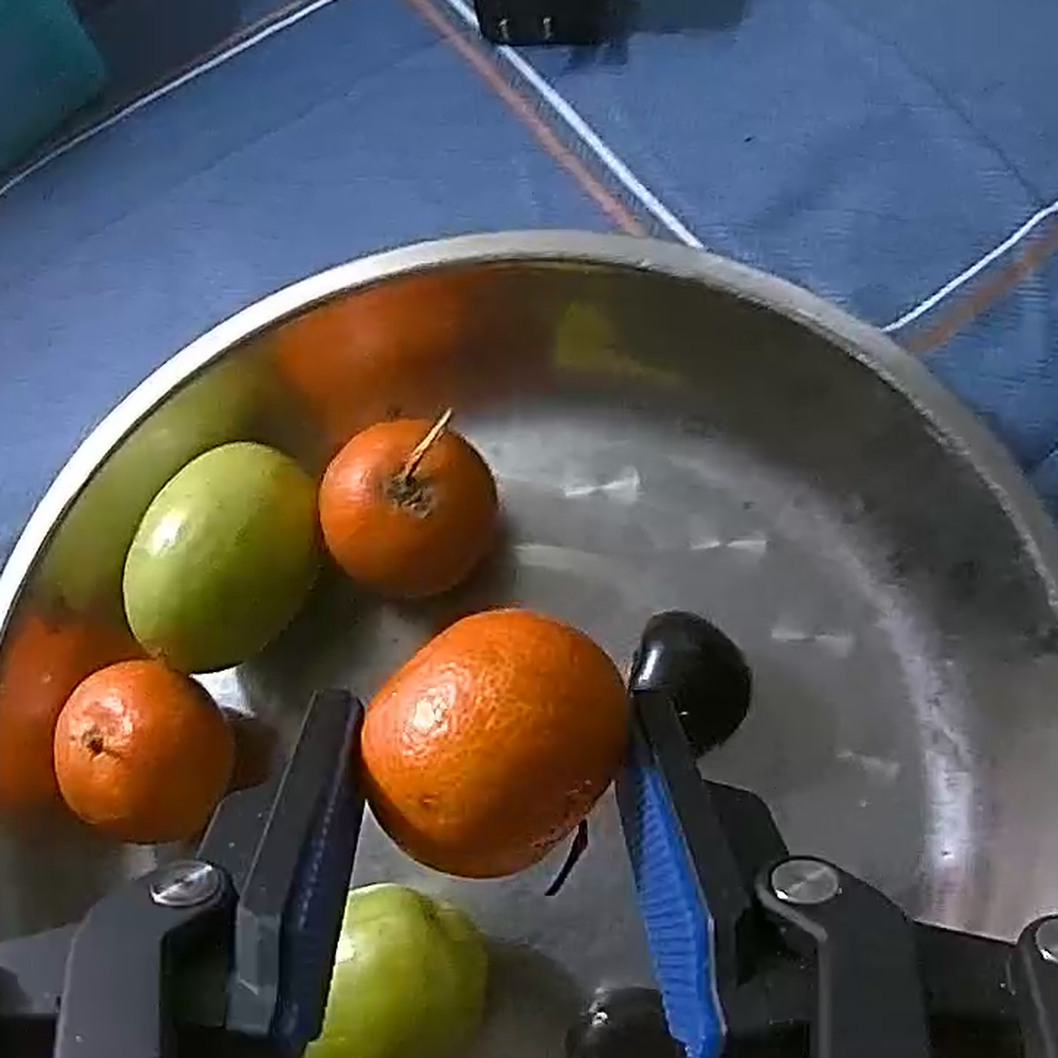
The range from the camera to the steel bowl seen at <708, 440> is 190mm.
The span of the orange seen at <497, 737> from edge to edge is 34mm.
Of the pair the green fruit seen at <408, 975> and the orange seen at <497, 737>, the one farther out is the green fruit.
